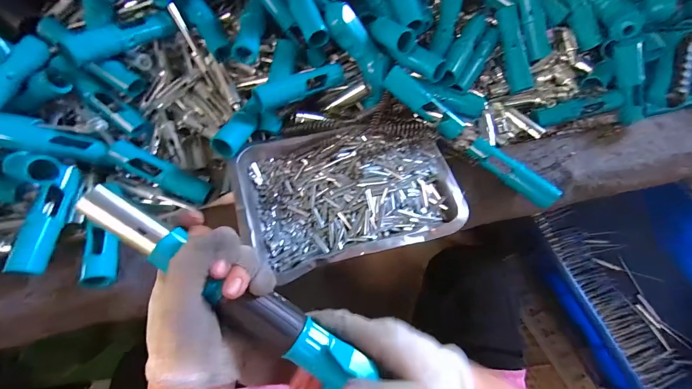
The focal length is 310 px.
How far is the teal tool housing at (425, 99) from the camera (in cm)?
39.9
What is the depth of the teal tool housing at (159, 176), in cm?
37.3
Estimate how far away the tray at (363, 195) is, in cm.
37.3
